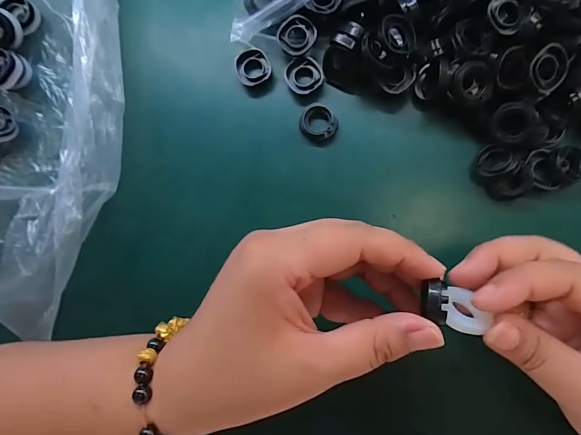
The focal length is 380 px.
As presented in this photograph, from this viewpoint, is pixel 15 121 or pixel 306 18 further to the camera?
pixel 15 121

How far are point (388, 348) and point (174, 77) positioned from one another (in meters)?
0.234

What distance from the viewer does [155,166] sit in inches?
11.00

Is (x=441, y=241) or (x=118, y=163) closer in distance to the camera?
(x=441, y=241)

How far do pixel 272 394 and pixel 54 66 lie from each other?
0.289m

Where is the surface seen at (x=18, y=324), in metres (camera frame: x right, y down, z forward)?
(-0.188, 0.074, 0.287)

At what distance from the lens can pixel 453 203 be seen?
0.813 ft

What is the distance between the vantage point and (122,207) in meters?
0.277

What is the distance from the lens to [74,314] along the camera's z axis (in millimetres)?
282

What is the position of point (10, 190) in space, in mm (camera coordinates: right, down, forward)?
(-190, -19, 280)

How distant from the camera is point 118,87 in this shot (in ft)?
0.907

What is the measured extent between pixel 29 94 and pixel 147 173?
4.65 inches

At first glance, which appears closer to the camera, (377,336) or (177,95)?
(377,336)

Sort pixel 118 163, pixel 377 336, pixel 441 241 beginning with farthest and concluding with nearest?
pixel 118 163
pixel 441 241
pixel 377 336

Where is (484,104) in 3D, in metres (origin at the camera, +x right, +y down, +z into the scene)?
(0.122, -0.071, 0.226)

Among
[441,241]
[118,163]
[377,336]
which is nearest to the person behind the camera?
[377,336]

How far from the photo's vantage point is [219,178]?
0.279 metres

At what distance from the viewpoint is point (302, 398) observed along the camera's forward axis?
0.165m

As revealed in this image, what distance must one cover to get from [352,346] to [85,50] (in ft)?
0.830

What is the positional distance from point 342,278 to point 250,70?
16.5 cm

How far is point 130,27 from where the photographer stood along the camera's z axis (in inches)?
11.38

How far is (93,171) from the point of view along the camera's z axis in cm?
26.3

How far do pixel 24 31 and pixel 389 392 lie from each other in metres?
0.374
